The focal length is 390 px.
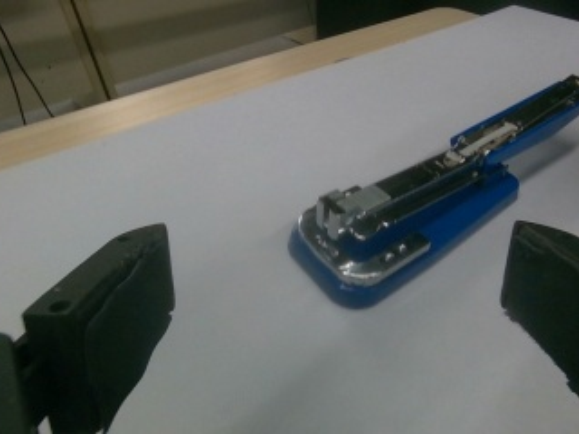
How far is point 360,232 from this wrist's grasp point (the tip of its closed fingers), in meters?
0.064

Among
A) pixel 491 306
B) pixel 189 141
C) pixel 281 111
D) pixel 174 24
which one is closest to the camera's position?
pixel 491 306

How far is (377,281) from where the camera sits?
17.3 centimetres

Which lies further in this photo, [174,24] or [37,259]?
[174,24]

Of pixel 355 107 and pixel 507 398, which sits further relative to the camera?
pixel 355 107

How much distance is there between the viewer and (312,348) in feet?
0.537

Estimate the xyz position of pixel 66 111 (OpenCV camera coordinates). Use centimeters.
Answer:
(-71.5, -33.9, 126.8)

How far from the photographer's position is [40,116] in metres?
1.189

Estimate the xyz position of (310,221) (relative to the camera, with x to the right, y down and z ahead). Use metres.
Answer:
(0.010, 0.002, 0.192)

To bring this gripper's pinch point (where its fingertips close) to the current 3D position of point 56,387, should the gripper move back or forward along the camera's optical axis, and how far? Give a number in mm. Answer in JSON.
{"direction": "back", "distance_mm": 50}

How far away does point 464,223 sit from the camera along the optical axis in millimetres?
200

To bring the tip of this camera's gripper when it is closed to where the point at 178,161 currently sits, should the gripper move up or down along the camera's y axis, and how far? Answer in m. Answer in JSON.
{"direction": "up", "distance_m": 0.044}

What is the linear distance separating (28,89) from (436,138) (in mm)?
1250

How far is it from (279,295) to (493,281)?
0.102 m

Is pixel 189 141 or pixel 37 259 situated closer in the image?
pixel 37 259

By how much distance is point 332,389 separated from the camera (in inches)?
5.94

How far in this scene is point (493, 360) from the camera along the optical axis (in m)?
0.157

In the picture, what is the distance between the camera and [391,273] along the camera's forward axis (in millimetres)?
177

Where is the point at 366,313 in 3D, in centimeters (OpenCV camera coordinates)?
(3.4, 4.3, 17.5)

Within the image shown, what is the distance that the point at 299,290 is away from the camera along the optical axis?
0.606ft

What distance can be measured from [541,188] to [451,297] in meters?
0.107

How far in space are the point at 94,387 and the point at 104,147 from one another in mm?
245

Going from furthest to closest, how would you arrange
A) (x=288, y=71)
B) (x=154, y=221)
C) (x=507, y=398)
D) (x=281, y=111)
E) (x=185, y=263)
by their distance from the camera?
(x=288, y=71)
(x=281, y=111)
(x=154, y=221)
(x=185, y=263)
(x=507, y=398)

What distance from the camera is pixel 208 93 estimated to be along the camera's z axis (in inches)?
15.01

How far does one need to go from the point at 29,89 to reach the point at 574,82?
1.319 m

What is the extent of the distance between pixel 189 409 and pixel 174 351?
0.084 ft

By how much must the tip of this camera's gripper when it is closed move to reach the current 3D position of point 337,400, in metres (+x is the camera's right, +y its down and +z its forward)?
(0.006, 0.062, 0.035)
